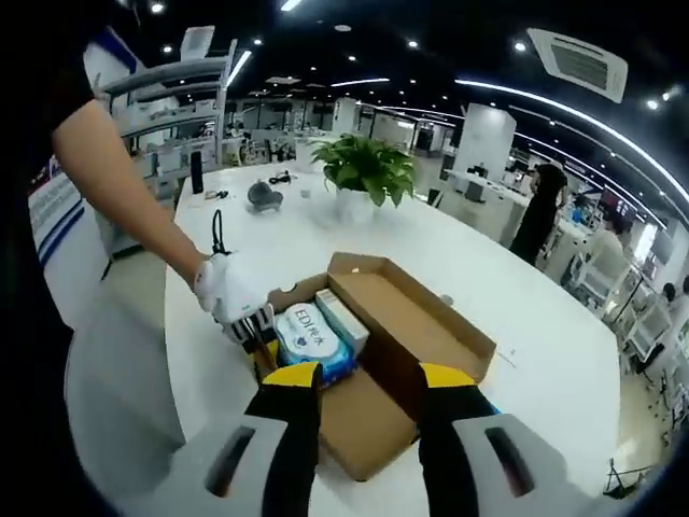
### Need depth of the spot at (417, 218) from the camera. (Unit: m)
0.966

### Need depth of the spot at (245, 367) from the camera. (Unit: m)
0.297

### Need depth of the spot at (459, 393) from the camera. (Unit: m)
0.079

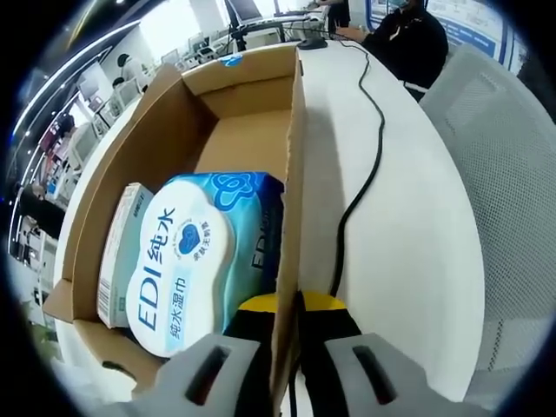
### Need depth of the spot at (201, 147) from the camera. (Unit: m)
0.208

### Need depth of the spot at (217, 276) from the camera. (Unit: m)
0.075

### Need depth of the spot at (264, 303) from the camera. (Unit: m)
0.082

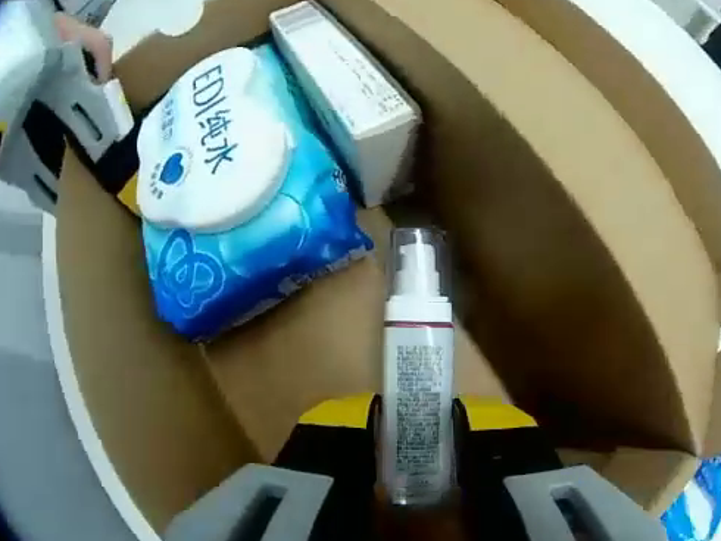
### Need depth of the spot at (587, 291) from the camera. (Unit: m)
0.070

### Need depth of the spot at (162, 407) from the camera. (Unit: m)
0.098

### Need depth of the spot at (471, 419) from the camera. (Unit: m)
0.082

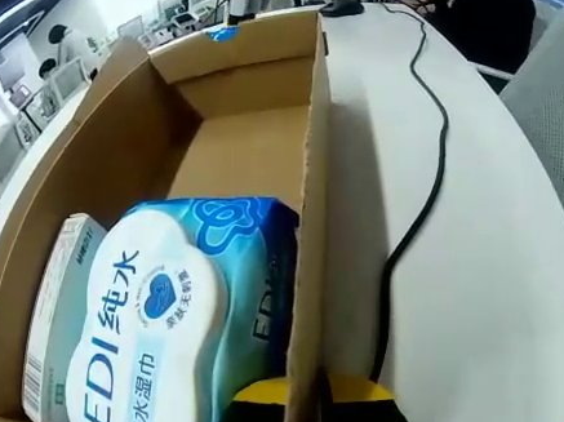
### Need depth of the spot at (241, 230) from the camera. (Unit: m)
0.104

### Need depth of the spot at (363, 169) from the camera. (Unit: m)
0.176

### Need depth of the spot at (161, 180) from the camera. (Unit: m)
0.217

